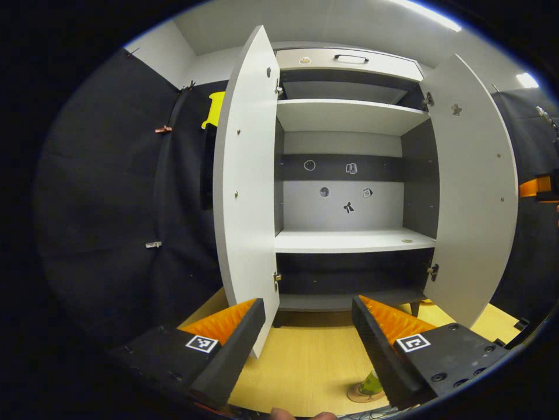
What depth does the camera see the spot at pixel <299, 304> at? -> ~47.1 centimetres
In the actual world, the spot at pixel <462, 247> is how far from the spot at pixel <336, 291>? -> ~40.7 centimetres
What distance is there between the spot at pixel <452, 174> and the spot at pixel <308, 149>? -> ~52.3 centimetres
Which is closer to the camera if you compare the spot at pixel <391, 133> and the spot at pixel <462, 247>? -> The spot at pixel <462, 247>
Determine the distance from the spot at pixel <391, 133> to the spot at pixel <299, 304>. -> ~78.0 centimetres
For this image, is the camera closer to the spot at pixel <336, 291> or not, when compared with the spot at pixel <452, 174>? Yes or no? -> No
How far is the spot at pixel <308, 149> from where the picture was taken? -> ~69.2 centimetres
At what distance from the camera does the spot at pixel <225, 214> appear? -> ~21.5 centimetres
